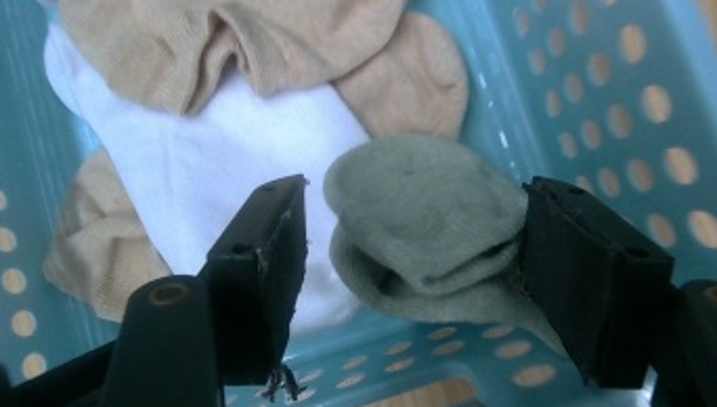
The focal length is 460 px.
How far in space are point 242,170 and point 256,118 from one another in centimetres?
2.0

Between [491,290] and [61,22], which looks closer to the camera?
[491,290]

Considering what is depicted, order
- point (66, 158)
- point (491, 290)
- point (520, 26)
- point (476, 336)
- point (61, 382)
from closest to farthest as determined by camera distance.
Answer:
point (61, 382) < point (491, 290) < point (476, 336) < point (520, 26) < point (66, 158)

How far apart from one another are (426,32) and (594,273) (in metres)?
0.117

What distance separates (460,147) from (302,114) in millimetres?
62

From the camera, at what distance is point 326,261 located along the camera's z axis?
0.495 ft

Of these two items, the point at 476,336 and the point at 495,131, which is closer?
the point at 476,336

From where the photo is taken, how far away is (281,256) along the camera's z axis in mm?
86

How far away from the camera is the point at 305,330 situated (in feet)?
0.479

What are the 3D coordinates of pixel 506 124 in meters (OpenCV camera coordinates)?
(0.056, -0.030, 0.170)

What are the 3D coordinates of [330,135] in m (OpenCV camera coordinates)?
(-0.010, -0.024, 0.160)

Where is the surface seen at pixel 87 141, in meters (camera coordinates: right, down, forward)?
(-0.108, -0.025, 0.182)

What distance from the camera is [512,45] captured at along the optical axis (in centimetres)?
16.5

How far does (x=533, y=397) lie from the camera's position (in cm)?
9.1

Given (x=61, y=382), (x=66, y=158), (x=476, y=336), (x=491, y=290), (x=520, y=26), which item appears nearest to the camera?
(x=61, y=382)

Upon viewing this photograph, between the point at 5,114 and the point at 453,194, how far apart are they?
175mm

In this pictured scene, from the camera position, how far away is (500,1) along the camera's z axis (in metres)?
0.163

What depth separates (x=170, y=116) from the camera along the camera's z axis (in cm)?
16.3

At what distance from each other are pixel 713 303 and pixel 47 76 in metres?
0.223

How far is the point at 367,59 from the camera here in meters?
0.164

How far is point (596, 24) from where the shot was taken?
113 mm

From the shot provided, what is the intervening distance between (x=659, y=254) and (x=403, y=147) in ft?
0.236

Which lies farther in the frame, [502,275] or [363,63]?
[363,63]
